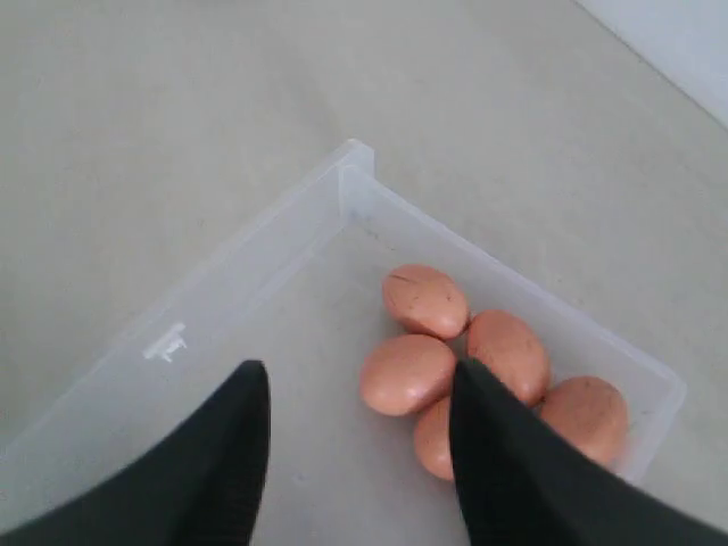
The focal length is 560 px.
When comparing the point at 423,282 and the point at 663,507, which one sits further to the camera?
the point at 423,282

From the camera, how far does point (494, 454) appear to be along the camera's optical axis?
0.310 feet

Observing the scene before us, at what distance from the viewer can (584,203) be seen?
436 mm

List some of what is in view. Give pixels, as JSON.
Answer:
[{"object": "clear box", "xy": [263, 256]}]

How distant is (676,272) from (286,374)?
0.912 ft

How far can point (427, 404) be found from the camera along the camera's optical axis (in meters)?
0.308

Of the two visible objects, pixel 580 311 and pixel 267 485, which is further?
pixel 580 311

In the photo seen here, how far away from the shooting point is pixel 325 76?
1.775 ft

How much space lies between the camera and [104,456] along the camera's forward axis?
1.093 feet

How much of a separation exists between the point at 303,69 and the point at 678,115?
13.43 inches

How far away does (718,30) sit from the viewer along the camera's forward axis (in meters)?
0.448

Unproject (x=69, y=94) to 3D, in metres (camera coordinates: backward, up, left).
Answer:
(-0.536, 0.146, 0.276)

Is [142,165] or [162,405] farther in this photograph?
[142,165]

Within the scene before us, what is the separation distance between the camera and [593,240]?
414 millimetres

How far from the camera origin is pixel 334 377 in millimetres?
357

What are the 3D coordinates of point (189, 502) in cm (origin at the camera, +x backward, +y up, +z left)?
(-7.3, -3.3, 2.2)

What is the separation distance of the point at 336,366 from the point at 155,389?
0.114 meters

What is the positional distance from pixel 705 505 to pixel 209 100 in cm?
48.3
